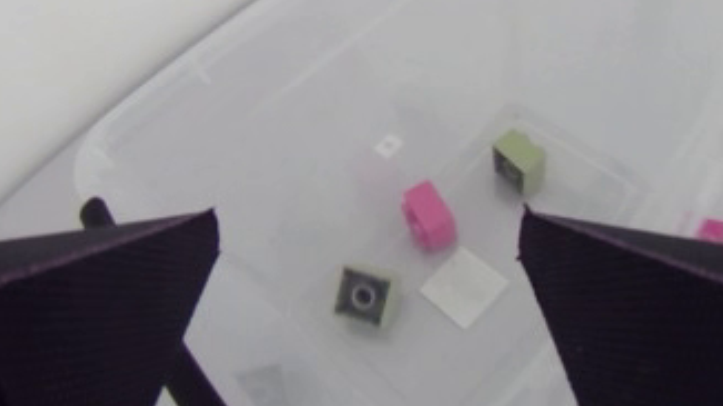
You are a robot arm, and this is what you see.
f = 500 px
Query: How far away does the pink brick at (424, 211) sit from the point where this was shot?
Result: 29.9 cm
Query: Given 10 cm, is the dull green brick at (364, 296) nearer the camera than that?
Result: Nope
Query: Who's farther from the camera here, the surface at (606, 331) or the olive brick at (517, 160)?
Result: The olive brick at (517, 160)
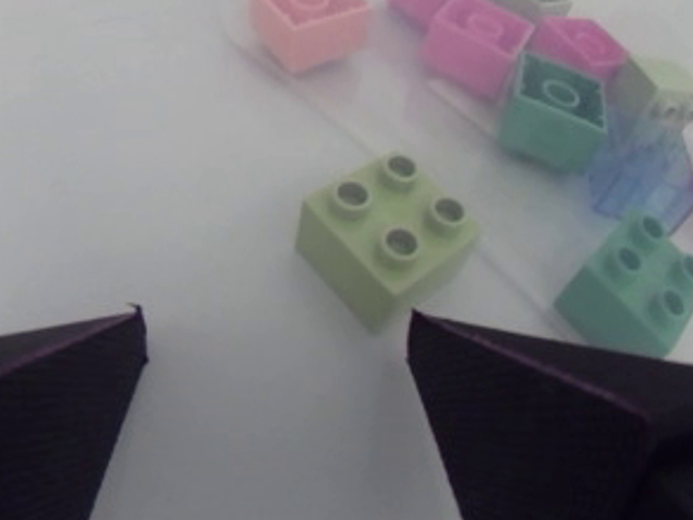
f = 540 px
Query: How far away does the light green brick at (386, 235) sit from the point where this was shot?
Result: 11.6 cm
Query: Given 30 cm, is the surface at (254, 112) nearer the camera than that?
Result: Yep
Query: Who's farther from the camera here, the surface at (623, 511) or the surface at (490, 362)?
Result: The surface at (490, 362)
